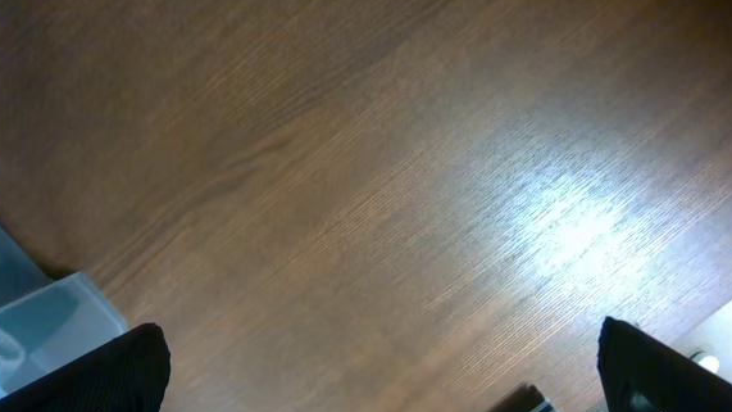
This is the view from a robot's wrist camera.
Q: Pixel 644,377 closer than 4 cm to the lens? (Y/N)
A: N
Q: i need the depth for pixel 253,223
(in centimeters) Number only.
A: 33.9
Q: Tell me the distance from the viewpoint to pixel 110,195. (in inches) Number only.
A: 12.8
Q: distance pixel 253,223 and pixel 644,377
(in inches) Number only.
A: 11.7
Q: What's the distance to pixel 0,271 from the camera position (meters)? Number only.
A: 0.322
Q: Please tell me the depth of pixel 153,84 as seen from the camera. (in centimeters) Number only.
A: 31.0
